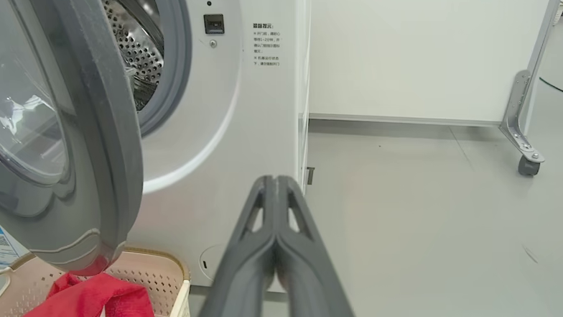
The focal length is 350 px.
[request] I'd like the distance from the camera to point <182, 191>. Report lengths in mm. Return JSON.
[reply] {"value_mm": 477}
[request] Find the depth of point <231, 49>. Report lengths in mm. Return JSON.
[reply] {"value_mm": 396}
[request] Find the real distance, not the image one, between the washing machine near <247, 111> and the castor leg near <523, 148>. Report lengths in mm. Return JSON.
[reply] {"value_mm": 842}
[request] For my depth test, please say which of the castor leg near <523, 148> and the washing machine near <247, 111> is the farther object. Return JSON.
[reply] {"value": "castor leg"}
[request] How far is point <441, 31> from me, looking through this camera in mm? Return JSON.
[reply] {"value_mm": 927}
